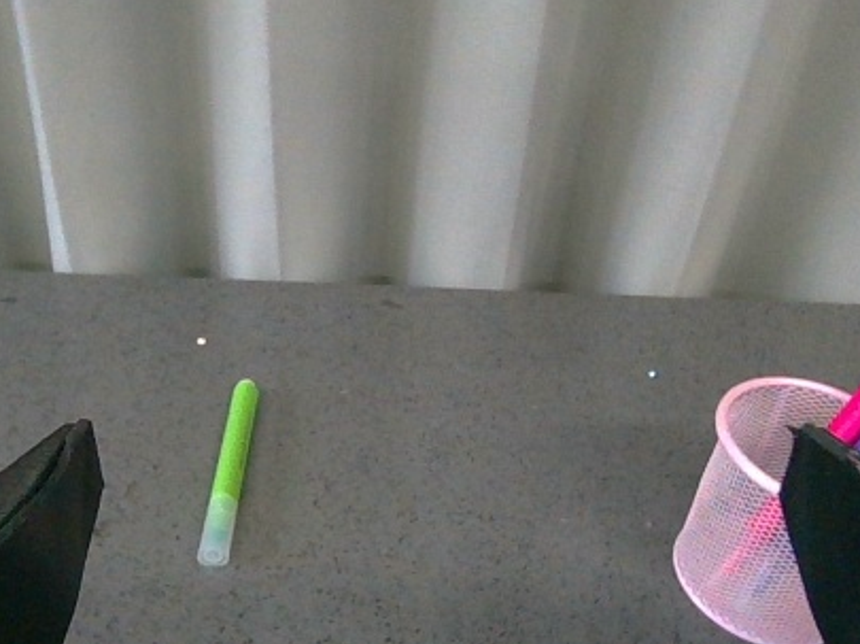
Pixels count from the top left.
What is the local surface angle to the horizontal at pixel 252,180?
About 85°.
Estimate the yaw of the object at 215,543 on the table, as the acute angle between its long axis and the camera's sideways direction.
About 88°.
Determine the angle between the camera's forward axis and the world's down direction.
About 56°.
